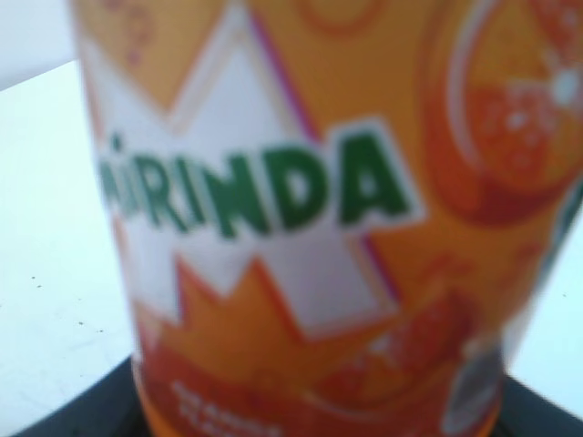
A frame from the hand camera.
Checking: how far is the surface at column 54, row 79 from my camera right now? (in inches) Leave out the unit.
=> 21.3
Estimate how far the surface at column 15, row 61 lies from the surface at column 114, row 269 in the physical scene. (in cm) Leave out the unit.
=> 41.4
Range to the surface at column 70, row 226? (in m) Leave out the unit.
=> 0.291
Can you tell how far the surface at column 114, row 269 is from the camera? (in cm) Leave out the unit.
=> 25.7
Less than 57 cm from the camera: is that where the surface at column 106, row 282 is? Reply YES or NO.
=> YES.
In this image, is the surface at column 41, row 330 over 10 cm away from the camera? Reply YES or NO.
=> YES.
